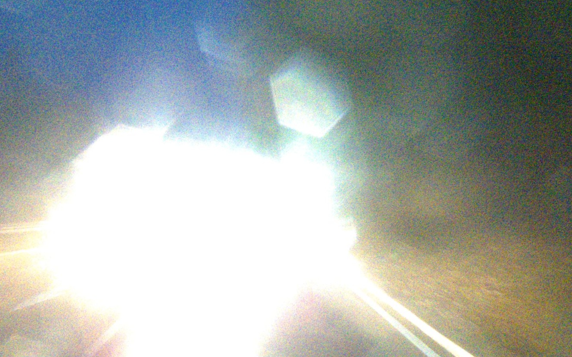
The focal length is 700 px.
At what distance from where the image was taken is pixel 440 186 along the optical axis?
18740 mm

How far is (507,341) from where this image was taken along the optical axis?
741 centimetres

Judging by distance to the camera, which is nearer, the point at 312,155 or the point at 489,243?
the point at 489,243

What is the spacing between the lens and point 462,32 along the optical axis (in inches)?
699

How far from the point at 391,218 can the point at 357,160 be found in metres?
21.5

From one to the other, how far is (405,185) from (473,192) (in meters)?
6.86

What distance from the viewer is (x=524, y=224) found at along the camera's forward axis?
11.8 m

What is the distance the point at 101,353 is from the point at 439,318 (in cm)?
423

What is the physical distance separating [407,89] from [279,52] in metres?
15.5

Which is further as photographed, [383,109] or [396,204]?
[383,109]

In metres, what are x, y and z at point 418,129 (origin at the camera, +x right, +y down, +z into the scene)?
(5.62, -1.96, 29.61)

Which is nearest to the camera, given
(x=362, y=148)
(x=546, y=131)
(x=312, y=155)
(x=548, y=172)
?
(x=548, y=172)

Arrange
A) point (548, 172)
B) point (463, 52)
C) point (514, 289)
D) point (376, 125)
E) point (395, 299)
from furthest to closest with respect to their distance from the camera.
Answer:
point (376, 125) > point (463, 52) > point (548, 172) > point (395, 299) > point (514, 289)

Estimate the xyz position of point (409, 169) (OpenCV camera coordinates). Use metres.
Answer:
(4.28, -0.30, 24.27)

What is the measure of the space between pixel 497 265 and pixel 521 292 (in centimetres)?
165

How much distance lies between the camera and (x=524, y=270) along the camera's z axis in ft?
32.9

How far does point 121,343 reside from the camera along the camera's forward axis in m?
7.56

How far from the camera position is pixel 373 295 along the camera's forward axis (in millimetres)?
11368

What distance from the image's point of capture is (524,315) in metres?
8.47

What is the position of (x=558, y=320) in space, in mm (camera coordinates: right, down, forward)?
(3049, 1509, 7785)

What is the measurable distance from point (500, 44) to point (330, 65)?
14.0 m

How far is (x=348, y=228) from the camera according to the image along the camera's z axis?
2256 centimetres

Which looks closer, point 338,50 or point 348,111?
point 338,50
